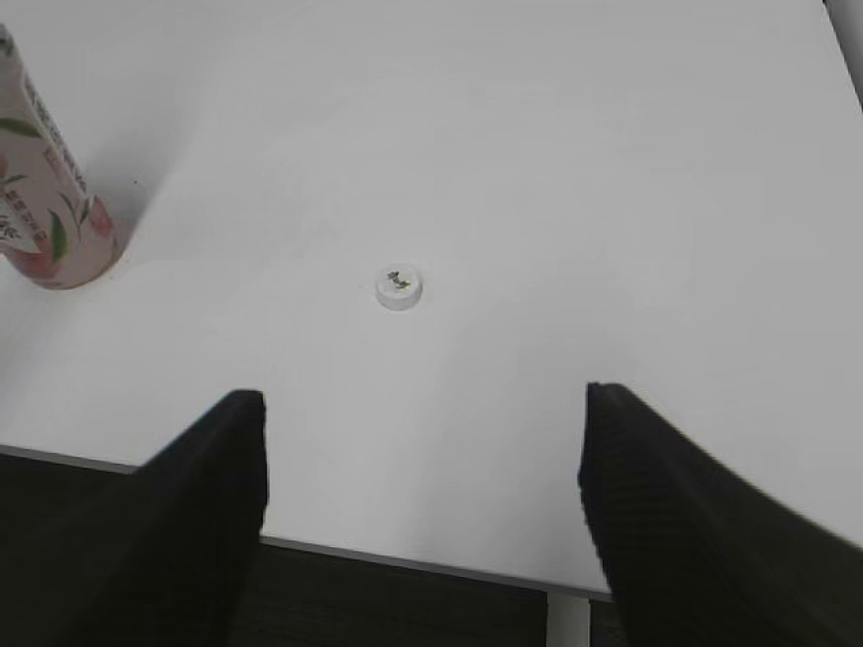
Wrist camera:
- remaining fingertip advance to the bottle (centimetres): 27
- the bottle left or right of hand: left
